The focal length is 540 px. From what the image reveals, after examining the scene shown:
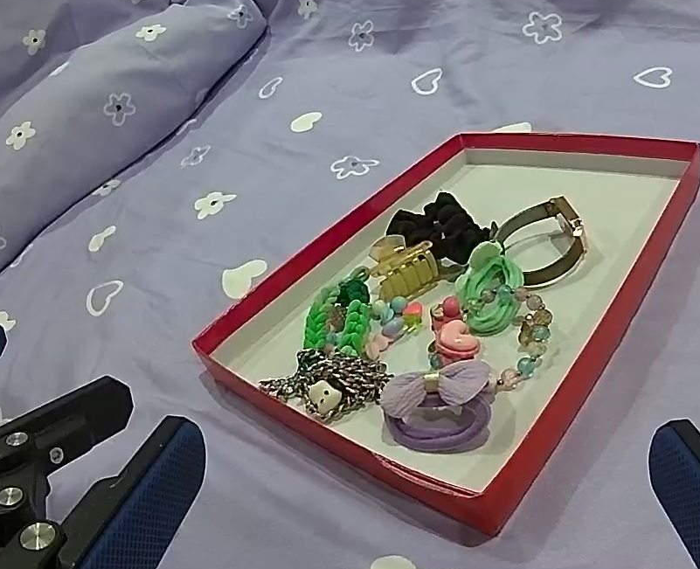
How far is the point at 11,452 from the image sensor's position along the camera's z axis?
119 mm

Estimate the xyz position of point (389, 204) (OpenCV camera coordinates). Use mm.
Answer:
(29, -60, 405)

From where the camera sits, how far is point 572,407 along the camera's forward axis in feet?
0.656

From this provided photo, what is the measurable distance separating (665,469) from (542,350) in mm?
147

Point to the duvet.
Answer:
(132, 59)

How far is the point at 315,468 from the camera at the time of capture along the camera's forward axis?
0.742ft

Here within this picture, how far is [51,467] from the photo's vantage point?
0.427 feet

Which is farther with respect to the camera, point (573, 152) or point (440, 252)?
point (573, 152)

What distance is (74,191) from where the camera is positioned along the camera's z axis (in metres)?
0.626

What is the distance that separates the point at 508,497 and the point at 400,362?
0.113 metres

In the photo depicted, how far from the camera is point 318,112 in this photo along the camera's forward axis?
59.4 centimetres

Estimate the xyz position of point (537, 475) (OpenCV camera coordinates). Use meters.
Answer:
(0.070, 0.074, 0.188)

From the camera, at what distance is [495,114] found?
0.472 meters

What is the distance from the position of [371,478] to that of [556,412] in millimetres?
81

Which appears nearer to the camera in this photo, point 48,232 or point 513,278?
point 513,278

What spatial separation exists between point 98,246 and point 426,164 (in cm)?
34.7

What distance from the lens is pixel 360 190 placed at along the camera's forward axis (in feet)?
1.449

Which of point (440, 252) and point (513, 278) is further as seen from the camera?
point (440, 252)
